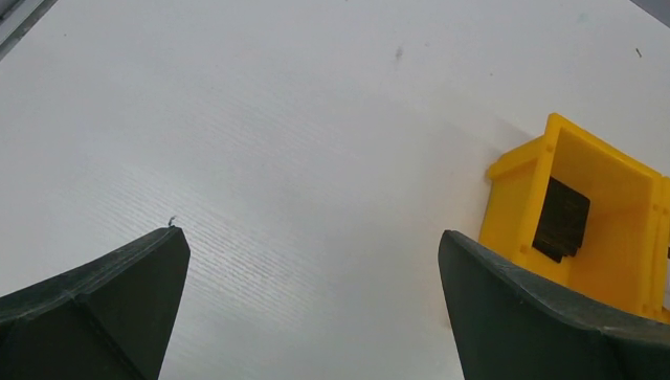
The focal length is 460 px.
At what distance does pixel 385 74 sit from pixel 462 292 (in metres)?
0.334

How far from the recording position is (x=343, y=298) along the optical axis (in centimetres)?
35.8

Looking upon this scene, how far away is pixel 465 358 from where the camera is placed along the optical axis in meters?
0.121

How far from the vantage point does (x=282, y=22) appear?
0.409 meters

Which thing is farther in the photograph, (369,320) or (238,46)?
(238,46)

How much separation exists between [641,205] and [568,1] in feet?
0.918

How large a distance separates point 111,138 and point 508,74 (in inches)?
15.13

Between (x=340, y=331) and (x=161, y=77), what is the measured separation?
0.805 ft

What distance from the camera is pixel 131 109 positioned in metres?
0.346

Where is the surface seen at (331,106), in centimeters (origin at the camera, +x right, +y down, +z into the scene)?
(-0.4, -7.4, 40.1)

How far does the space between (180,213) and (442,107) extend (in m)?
0.259

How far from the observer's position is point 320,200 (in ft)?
1.229

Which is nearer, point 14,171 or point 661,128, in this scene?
point 14,171

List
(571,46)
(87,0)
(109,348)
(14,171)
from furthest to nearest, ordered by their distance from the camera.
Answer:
(571,46)
(87,0)
(14,171)
(109,348)

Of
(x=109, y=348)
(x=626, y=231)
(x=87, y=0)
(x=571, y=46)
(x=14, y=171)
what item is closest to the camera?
(x=109, y=348)

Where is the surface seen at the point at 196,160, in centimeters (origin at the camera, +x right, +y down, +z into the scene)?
(-10.8, -2.3, 35.1)

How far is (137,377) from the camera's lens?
11.1 cm

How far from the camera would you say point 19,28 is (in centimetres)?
34.0

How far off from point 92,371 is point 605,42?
24.26 inches

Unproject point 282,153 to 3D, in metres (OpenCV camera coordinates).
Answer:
(-0.044, -0.030, 0.375)

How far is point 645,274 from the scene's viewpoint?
356 mm

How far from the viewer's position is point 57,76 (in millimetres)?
335

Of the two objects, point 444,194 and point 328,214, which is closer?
point 328,214
